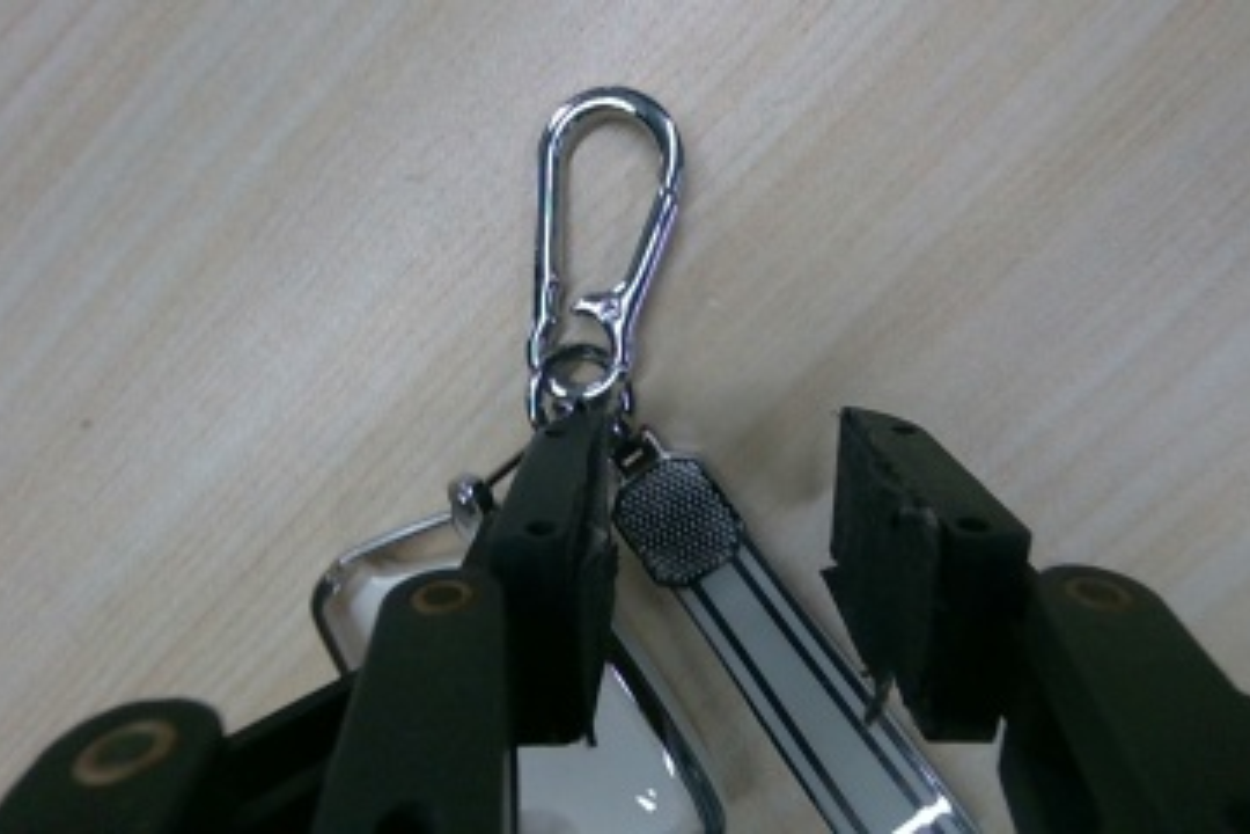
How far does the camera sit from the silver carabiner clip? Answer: 11.1 cm
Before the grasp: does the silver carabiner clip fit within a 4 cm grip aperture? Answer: yes
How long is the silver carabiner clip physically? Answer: 4.6 cm
